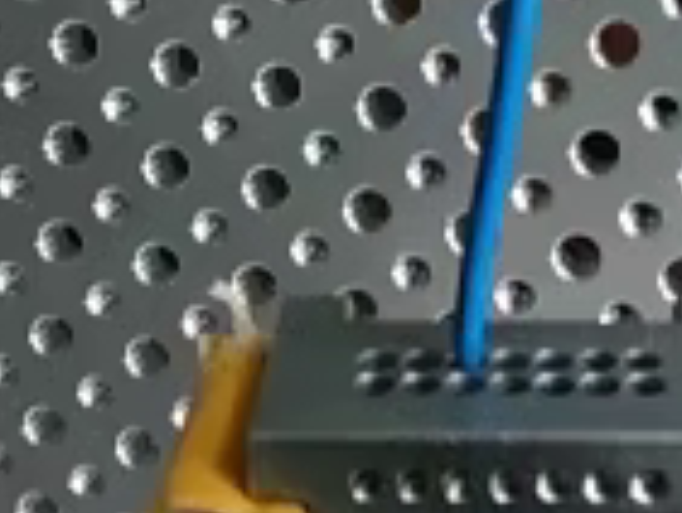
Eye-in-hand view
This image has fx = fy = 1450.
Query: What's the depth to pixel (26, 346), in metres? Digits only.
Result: 0.303
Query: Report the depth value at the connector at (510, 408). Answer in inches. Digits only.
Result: 4.6
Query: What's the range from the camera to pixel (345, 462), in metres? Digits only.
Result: 0.116
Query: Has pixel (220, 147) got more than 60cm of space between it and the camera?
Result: nope
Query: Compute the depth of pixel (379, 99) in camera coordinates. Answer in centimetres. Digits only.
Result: 27.0
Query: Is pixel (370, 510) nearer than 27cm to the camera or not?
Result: yep
